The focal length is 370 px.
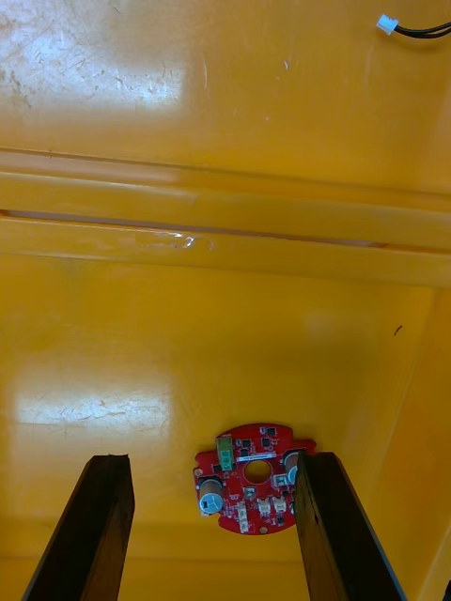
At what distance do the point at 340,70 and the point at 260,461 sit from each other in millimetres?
248

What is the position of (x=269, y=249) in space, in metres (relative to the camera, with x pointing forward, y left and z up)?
(0.149, -0.021, 0.017)

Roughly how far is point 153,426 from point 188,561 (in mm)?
139

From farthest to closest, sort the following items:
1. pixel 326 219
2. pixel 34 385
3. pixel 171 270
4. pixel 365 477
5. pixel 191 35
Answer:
1. pixel 365 477
2. pixel 34 385
3. pixel 171 270
4. pixel 191 35
5. pixel 326 219

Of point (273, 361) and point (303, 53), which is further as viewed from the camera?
point (273, 361)

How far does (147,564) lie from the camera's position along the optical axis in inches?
11.78

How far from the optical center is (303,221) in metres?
0.146

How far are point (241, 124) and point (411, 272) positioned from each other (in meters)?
0.112

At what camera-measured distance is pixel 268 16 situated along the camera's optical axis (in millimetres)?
176

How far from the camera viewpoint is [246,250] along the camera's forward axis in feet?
0.490

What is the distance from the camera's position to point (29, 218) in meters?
0.144

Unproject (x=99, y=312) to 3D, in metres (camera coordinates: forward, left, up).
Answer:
(0.225, 0.071, -0.013)

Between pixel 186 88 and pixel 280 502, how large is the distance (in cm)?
27.1

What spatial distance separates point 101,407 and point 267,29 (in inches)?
9.45

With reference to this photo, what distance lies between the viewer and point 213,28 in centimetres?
17.7

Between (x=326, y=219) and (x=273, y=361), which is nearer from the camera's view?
(x=326, y=219)

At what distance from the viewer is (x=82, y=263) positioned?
0.214m

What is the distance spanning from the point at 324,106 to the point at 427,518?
0.252m

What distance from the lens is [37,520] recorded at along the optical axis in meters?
0.281

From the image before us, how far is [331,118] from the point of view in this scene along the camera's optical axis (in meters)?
0.192

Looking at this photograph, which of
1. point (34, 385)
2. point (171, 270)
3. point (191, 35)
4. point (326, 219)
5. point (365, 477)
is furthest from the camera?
point (365, 477)

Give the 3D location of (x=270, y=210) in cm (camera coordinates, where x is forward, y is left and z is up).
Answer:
(14.4, -2.1, 3.1)

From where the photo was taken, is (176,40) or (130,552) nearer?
(176,40)
